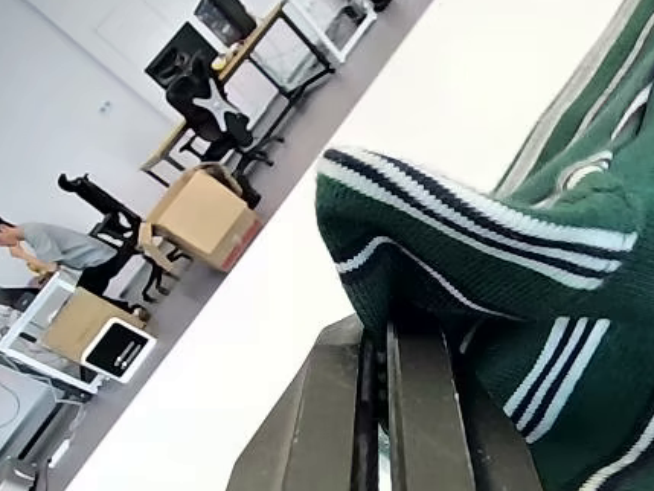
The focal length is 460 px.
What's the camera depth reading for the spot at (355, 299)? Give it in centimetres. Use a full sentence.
In camera coordinates, the spot at (355, 299) has a depth of 7.1 cm.
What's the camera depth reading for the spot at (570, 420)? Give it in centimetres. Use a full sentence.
In camera coordinates, the spot at (570, 420) has a depth of 7.9 cm.
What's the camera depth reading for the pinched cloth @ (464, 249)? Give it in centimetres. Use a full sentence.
In camera coordinates, the pinched cloth @ (464, 249) has a depth of 6.7 cm.
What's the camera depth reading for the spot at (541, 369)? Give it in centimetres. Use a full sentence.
In camera coordinates, the spot at (541, 369) has a depth of 7.8 cm.
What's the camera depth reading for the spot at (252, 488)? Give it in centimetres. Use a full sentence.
In camera coordinates, the spot at (252, 488) has a depth of 5.3 cm.
